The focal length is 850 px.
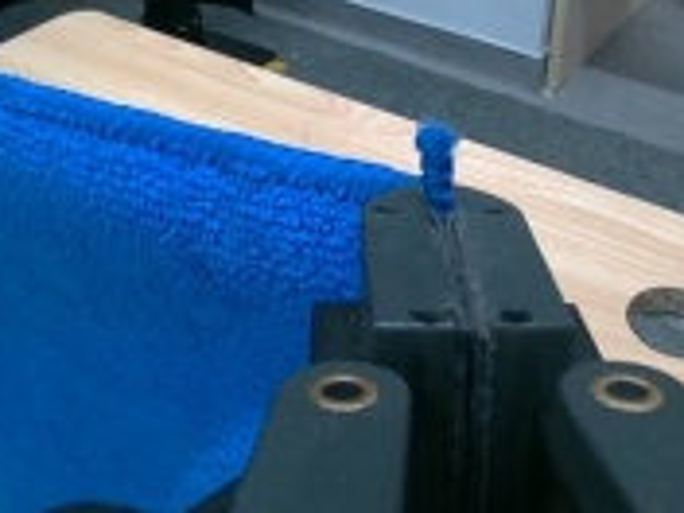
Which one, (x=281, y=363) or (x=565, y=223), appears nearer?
(x=281, y=363)

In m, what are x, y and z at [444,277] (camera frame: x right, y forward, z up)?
(0.011, 0.086, -0.002)

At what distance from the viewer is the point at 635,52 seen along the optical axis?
1.79 metres

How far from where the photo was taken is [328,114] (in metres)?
0.58

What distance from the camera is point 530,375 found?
0.08 m

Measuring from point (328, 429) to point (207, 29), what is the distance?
6.577 ft

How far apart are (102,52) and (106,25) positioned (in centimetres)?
4.8

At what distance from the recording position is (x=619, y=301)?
43.6 centimetres

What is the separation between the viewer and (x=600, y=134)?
1.57m

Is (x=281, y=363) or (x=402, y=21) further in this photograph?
(x=402, y=21)

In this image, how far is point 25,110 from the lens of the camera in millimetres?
150

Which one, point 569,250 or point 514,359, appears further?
point 569,250

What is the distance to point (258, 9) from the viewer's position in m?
2.03

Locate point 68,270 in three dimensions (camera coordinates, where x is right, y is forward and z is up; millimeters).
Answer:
(-52, 162, -2)

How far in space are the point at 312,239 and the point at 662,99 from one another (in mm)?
1696

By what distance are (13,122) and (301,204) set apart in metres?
0.07

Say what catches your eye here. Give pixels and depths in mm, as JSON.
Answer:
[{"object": "blue cloth", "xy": [25, 301], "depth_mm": 176}]

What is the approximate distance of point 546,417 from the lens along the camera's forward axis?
0.241ft
